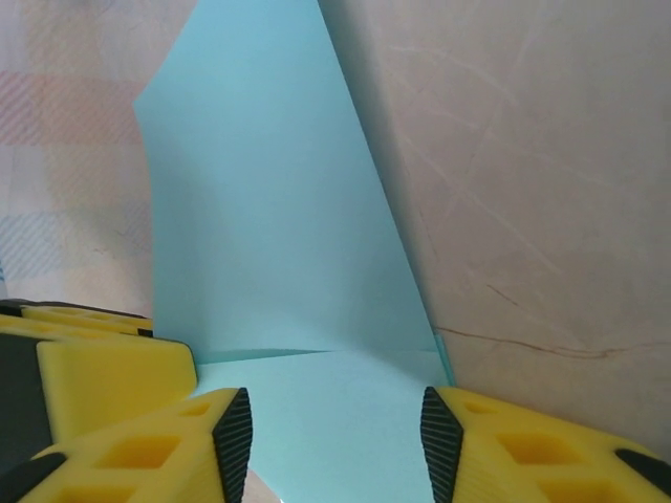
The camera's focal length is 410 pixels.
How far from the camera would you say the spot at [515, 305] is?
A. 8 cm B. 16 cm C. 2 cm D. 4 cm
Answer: A. 8 cm
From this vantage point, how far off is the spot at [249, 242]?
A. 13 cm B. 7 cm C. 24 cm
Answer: A. 13 cm
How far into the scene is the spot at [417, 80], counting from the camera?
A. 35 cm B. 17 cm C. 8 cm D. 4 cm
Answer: C. 8 cm
